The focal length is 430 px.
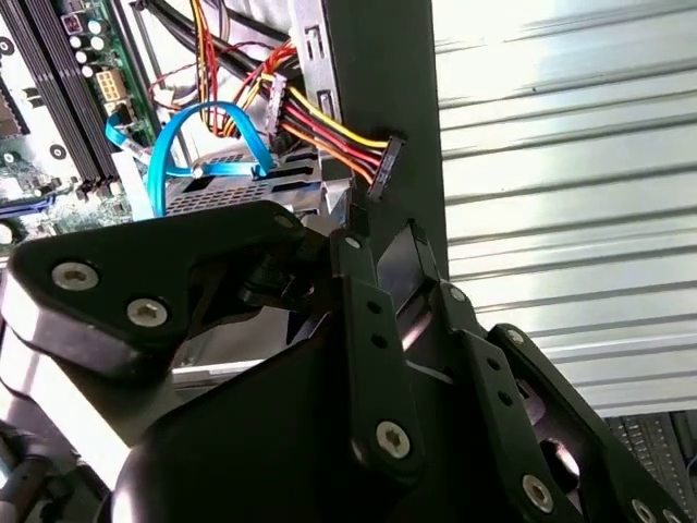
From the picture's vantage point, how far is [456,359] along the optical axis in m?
0.098

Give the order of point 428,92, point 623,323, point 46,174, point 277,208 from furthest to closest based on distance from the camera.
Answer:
point 623,323
point 46,174
point 428,92
point 277,208

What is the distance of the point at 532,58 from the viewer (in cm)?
30.9

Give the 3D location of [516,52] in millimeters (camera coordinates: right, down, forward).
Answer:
(122, -149, 308)

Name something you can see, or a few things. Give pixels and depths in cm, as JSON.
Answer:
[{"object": "black plug", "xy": [383, 163], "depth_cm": 15.6}]

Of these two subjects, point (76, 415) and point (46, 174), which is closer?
point (76, 415)

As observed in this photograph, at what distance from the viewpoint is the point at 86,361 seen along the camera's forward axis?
0.066 m

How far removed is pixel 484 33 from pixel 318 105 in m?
0.201

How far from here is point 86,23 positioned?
286 mm

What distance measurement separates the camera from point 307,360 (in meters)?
0.082

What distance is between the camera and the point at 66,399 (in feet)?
0.217

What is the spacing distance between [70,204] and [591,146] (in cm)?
42.8

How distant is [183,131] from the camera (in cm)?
33.2

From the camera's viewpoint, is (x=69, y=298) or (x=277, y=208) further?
(x=277, y=208)

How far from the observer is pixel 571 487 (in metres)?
0.091

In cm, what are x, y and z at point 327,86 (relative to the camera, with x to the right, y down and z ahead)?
(-0.7, -6.5, 16.2)

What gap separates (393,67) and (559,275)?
1.043ft

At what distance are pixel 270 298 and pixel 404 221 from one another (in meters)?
0.092
